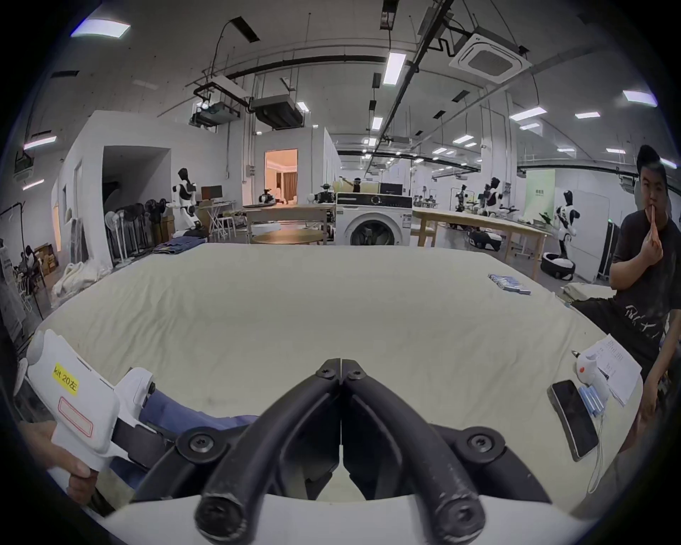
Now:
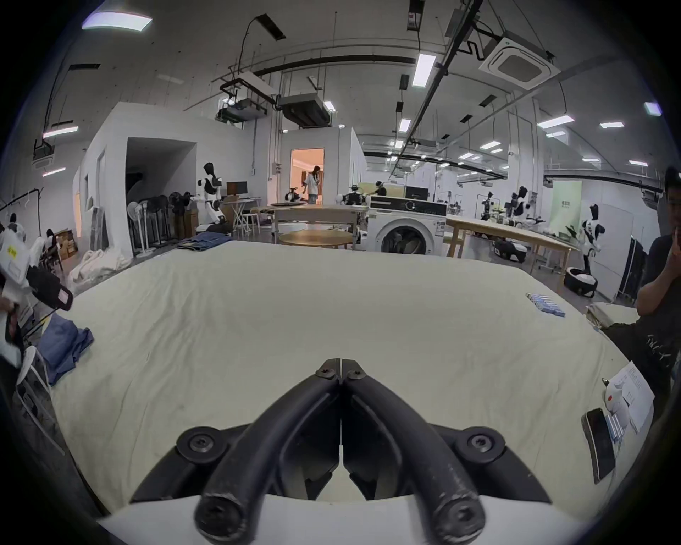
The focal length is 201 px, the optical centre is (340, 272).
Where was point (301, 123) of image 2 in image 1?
[274, 125]
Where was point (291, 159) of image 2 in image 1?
[265, 161]
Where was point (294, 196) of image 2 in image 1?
[267, 197]
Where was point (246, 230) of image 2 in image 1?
[222, 234]
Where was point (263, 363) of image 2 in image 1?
[223, 341]
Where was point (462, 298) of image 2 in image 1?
[418, 281]
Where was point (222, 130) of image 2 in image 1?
[196, 134]
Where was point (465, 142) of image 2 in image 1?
[438, 137]
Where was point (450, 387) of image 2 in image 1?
[392, 357]
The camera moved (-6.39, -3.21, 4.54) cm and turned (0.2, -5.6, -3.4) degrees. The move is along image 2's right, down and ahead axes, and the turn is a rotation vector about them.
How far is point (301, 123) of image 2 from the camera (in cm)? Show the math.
Match in image 1: (274, 125)
Lens distortion: too large to triangulate
Depth by eye ≈ 487.5 cm
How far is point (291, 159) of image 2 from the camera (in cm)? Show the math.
Match in image 1: (265, 161)
Lens distortion: too large to triangulate
Depth by eye ≈ 576.4 cm
